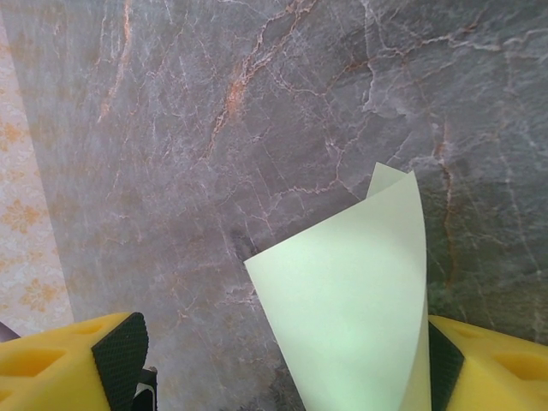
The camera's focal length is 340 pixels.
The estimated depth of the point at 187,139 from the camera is 170 millimetres.
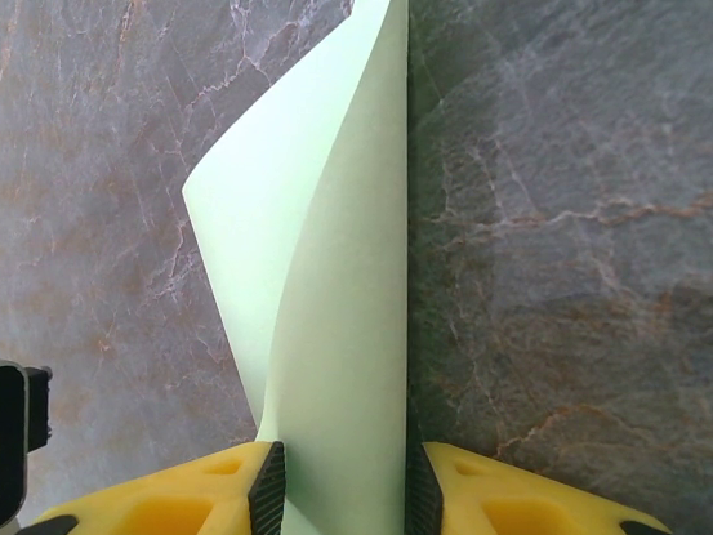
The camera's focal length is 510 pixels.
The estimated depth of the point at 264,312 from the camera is 121 millimetres.
